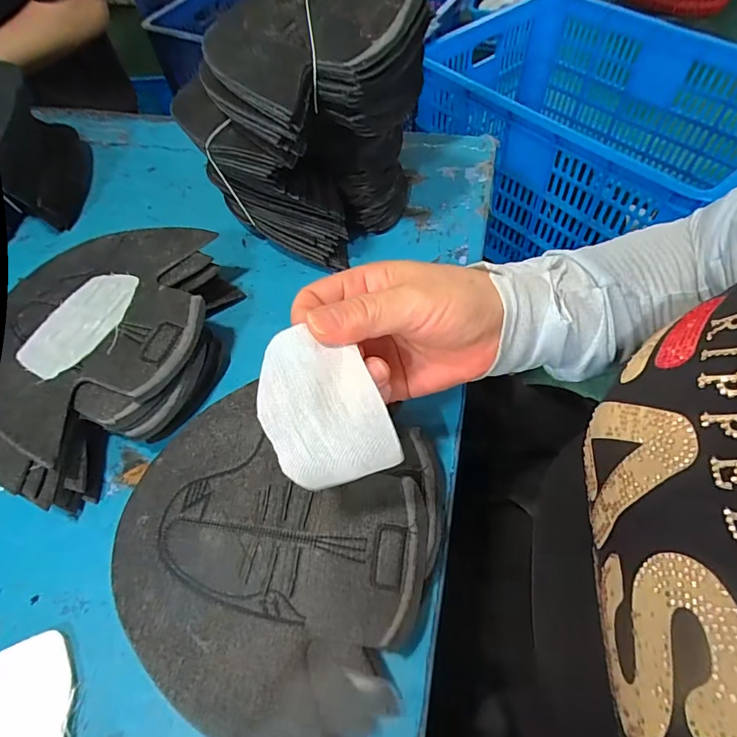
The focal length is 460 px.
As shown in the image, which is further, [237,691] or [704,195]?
[704,195]

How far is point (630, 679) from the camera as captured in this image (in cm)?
16.5

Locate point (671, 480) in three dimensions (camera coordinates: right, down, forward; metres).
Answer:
(0.110, 0.041, 0.169)

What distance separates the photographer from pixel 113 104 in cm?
81.3

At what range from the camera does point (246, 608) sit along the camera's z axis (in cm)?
24.6

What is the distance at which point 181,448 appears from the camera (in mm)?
301

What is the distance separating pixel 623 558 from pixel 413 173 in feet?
1.388

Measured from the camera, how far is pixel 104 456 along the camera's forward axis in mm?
335

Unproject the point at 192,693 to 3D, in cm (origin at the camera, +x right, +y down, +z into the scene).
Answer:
(-8.6, 15.9, 22.7)

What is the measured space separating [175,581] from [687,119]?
4.086ft

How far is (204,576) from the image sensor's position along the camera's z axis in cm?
25.5

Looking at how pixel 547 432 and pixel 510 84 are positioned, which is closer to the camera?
pixel 547 432

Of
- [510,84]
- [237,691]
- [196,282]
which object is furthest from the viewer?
[510,84]

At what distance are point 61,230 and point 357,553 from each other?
44.9cm

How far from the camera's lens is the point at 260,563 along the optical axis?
255mm

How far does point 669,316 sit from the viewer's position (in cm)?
29.2

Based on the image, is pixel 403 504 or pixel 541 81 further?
pixel 541 81

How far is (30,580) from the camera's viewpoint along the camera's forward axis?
0.957 ft

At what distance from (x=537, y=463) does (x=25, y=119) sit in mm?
631

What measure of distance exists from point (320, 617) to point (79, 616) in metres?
0.156

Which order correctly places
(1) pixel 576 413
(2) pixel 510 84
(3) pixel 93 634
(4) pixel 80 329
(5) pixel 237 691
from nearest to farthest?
(5) pixel 237 691, (3) pixel 93 634, (4) pixel 80 329, (1) pixel 576 413, (2) pixel 510 84

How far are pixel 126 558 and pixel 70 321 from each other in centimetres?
17.9

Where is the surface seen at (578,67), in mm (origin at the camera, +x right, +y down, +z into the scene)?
(502, -721, 1101)
